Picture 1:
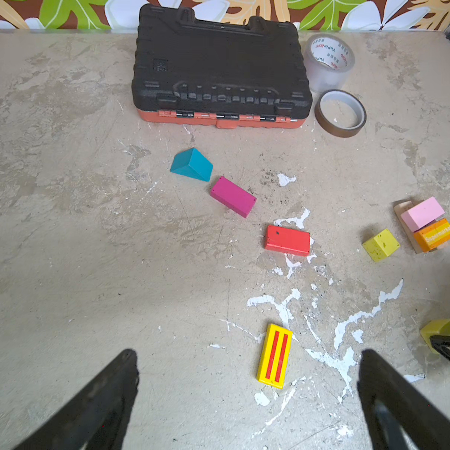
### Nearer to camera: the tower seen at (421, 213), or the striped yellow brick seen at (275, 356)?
The striped yellow brick

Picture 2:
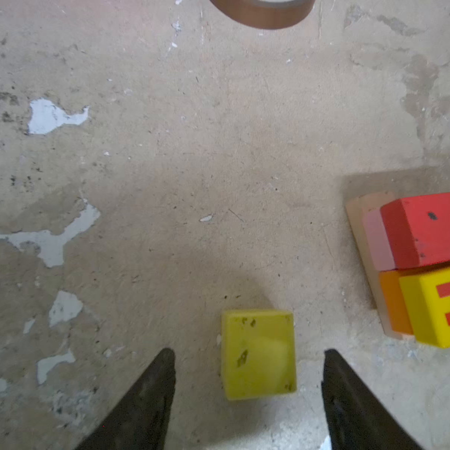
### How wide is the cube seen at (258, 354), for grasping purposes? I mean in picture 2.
3.1 centimetres

